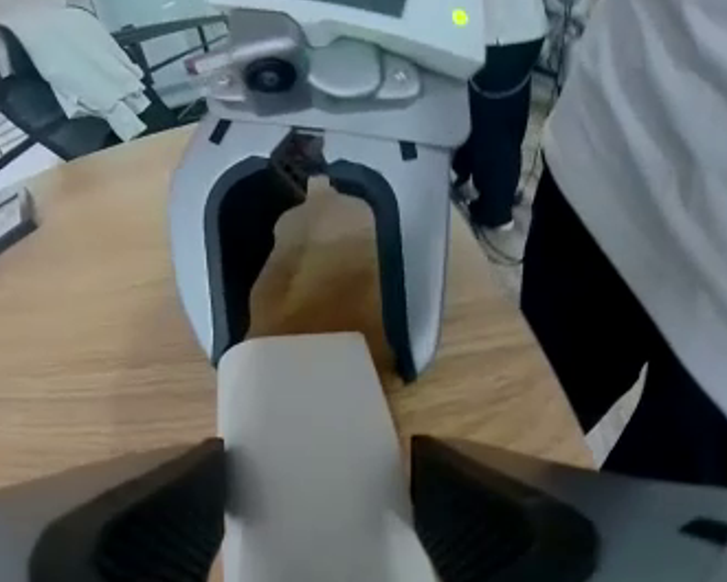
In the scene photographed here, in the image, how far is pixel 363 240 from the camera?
222 millimetres

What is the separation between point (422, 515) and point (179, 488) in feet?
0.217

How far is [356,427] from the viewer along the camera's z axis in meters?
0.102

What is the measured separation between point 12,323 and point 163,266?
0.144m

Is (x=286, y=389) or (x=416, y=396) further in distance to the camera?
(x=416, y=396)

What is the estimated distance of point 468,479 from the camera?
0.071m

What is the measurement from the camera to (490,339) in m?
0.164

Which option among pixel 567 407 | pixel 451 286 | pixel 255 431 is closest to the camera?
pixel 255 431

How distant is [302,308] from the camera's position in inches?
7.28

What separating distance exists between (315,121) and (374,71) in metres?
0.029

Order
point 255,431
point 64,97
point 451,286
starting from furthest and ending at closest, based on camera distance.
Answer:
1. point 64,97
2. point 451,286
3. point 255,431

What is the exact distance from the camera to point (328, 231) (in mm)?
229

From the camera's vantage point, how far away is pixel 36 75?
1.406ft

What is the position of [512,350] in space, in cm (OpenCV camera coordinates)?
(7.4, 2.9, 16.0)

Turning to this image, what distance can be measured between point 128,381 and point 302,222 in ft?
0.511

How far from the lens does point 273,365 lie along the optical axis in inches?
4.32

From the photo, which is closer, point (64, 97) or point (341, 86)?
point (341, 86)

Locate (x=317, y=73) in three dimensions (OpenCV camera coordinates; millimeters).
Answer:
(-14, -72, 97)

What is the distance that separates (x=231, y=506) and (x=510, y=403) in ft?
0.395

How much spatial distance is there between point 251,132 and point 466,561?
0.153 meters

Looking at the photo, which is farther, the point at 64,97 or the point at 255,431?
the point at 64,97

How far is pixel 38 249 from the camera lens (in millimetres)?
244

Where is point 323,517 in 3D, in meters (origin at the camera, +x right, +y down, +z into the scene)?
(-0.009, 0.064, 0.083)
